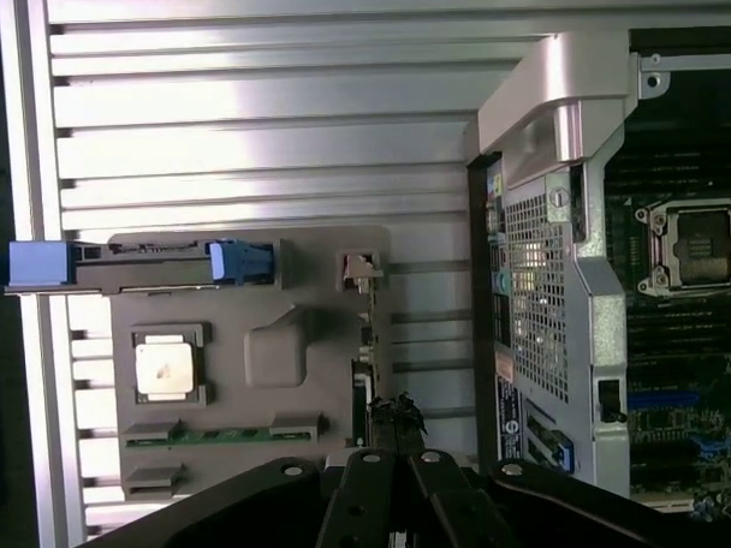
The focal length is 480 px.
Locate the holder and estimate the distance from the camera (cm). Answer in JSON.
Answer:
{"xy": [250, 352], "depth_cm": 23.3}

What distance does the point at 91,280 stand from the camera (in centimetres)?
22.1

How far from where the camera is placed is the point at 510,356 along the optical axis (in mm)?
329

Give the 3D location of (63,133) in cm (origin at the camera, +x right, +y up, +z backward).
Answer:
(-24.0, 11.1, -37.5)

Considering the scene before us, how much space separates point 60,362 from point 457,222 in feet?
1.099

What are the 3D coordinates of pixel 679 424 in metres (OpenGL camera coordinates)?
(0.250, -0.120, -0.368)

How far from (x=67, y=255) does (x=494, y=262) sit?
0.270 meters

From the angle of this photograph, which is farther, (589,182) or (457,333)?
(457,333)

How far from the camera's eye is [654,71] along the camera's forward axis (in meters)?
0.212

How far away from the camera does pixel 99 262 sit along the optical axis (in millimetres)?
221

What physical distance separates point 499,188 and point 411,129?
90mm

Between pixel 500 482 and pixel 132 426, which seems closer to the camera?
pixel 500 482

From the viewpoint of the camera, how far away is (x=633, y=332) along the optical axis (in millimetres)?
363

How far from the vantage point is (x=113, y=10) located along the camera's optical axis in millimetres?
371

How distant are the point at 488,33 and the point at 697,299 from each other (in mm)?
267

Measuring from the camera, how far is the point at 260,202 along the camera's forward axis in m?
0.376

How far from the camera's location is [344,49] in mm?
373

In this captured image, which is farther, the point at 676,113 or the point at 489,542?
the point at 676,113

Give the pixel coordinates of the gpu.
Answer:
[363, 400]
